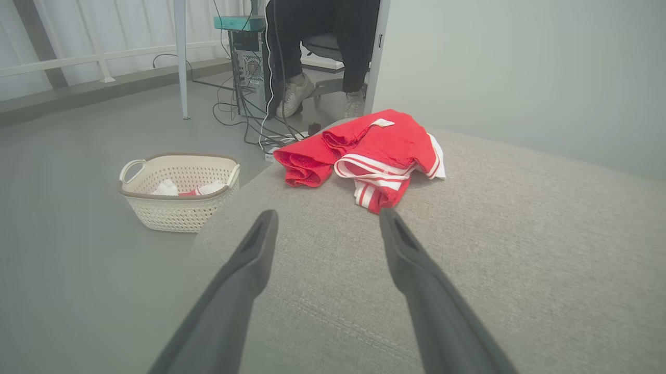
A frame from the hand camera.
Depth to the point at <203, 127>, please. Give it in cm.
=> 140.2 cm
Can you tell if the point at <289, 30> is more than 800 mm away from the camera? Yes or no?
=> yes
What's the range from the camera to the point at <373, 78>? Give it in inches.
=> 32.9 in
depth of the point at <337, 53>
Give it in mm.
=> 1174 mm
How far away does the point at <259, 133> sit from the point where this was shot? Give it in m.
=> 1.397 m
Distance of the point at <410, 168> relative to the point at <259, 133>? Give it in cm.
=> 120.8 cm
